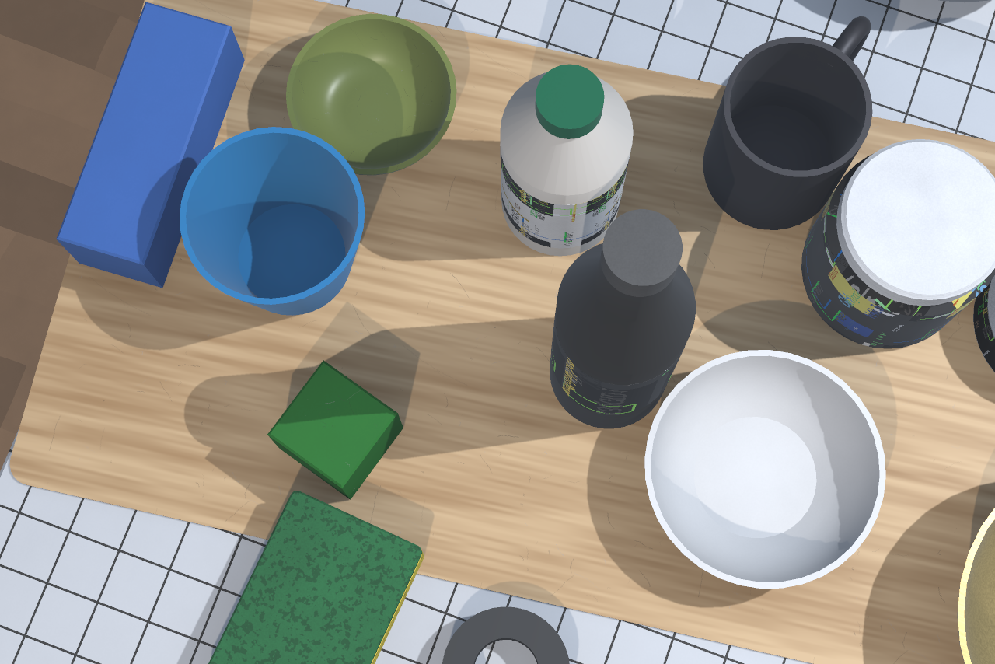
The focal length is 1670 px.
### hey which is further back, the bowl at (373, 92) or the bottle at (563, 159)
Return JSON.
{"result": "bowl"}

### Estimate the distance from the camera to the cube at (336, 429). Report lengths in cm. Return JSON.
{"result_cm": 80.4}

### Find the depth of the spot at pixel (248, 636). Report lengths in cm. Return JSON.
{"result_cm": 80.1}

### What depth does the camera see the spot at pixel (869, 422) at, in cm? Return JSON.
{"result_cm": 81.0}

